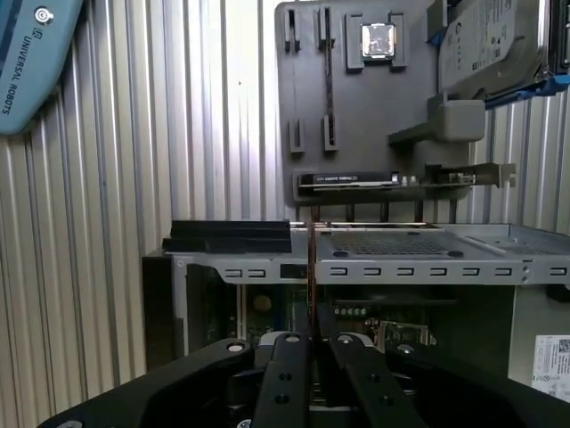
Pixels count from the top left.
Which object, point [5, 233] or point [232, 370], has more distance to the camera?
Point [5, 233], I'd say.
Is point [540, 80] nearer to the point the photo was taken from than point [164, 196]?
Yes
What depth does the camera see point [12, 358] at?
Point [12, 358] sits about 16.3 inches away.
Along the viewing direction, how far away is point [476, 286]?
I'd say 11.8 inches.
